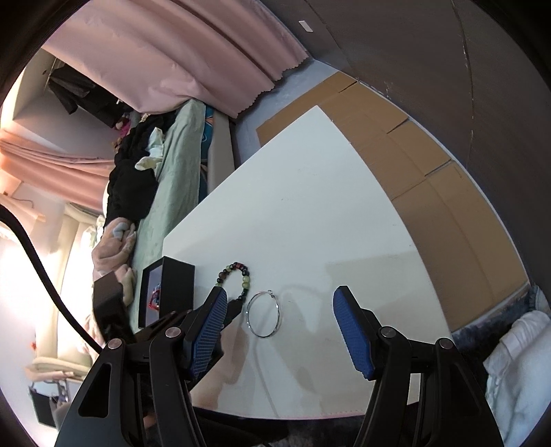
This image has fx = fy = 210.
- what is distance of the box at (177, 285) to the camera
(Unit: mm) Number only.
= 297
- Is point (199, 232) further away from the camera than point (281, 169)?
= Yes.
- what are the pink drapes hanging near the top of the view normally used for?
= they're used to cover a window and block light or give privacy.
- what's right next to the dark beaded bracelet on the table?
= a thin round bracelet
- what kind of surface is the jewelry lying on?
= a plain white tabletop
